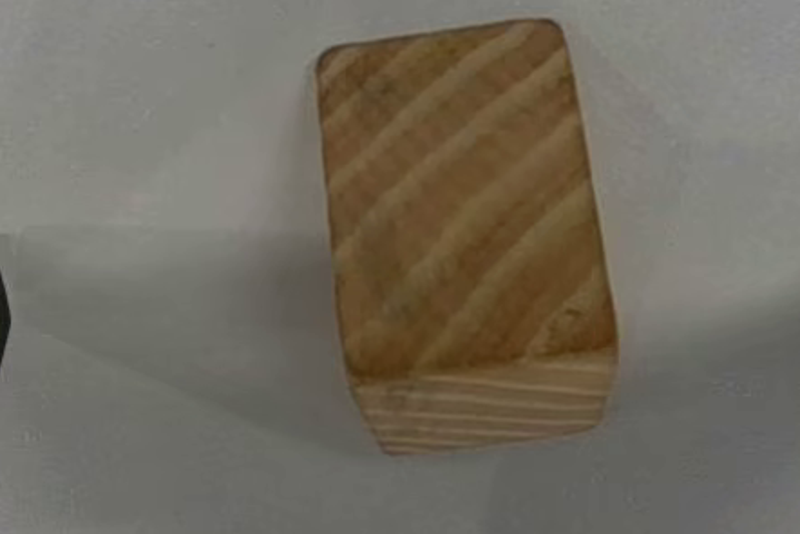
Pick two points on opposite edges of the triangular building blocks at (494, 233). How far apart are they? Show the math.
Actual span ≈ 2.5 cm
Opposite edges: (331, 258), (600, 218)
Span in pixels = √((600 − 331)² + (258 − 218)²) = 272 px
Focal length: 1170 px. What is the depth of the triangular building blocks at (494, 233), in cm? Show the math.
Distance = focal length × actual span / span in pixels = 1170 × 2.5 / 272 = 10.8 cm
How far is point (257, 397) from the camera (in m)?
0.135
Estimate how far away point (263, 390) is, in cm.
13.5
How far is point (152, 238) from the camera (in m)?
0.126
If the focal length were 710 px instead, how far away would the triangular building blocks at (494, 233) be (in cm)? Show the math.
Distance = focal length × actual span / span in pixels = 710 × 2.5 / 272 = 6.5 cm
